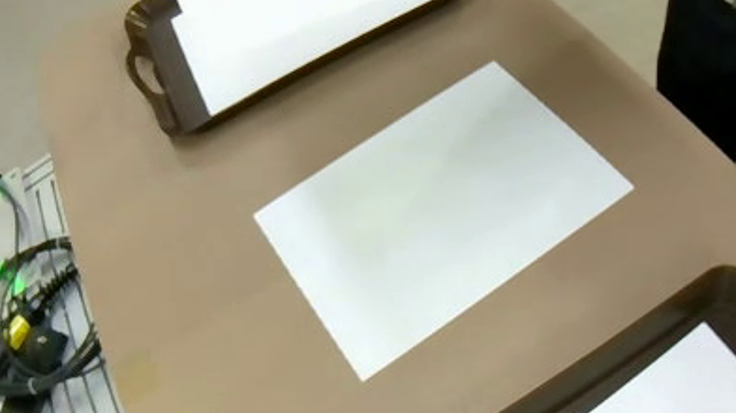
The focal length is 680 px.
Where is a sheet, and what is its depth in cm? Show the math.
Position in the image: (451, 199)
Endpoints: (308, 298), (560, 121)
Size in pixels = sqrt((560 - 308)^2 + (298 - 121)^2) = 308 px
Actual size: about 29.3 cm
Depth = focal length * actual size / size in pixels = 680 * 29.3 / 308 = 64.7 cm
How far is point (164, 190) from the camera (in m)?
0.687
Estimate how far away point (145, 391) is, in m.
0.578
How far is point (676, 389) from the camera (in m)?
0.497
